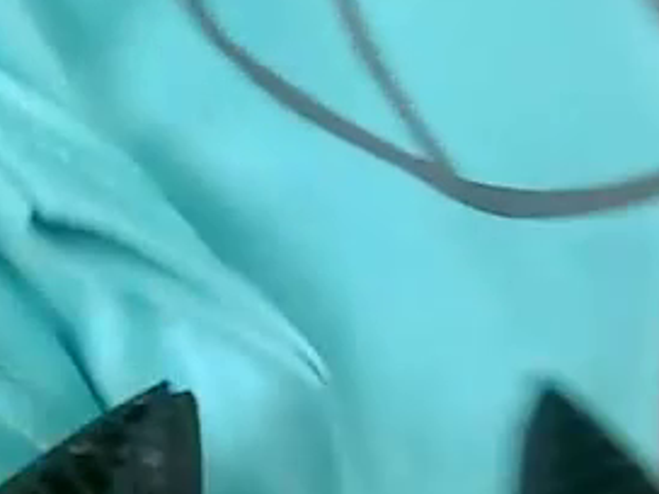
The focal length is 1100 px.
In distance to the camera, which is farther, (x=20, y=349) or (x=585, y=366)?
(x=585, y=366)

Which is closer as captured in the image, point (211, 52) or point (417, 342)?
point (211, 52)

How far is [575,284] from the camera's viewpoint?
0.185 metres

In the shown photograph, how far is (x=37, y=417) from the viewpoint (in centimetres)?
17.2

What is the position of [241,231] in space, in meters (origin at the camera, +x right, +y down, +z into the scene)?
(-0.014, -0.003, 0.173)

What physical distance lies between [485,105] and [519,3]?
0.050ft

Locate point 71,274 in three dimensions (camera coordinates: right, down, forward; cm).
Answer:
(-3.9, 0.4, 16.4)

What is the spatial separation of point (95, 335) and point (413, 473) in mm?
63

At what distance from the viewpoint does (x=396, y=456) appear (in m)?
0.192

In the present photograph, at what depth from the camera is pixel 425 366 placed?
18.8cm

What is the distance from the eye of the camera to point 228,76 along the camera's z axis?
16.5 centimetres

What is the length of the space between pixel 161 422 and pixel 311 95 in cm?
6.2

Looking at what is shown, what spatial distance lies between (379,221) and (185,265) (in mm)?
33

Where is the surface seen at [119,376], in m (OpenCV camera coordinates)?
(-0.033, 0.020, 0.169)

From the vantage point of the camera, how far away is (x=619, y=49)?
0.554 feet

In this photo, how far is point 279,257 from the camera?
17.6cm

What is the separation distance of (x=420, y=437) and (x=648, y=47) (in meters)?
0.073

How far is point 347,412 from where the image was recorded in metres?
0.186

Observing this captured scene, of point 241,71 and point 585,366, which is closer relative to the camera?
point 241,71

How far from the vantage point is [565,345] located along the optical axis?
0.624 feet

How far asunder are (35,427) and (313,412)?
45 mm
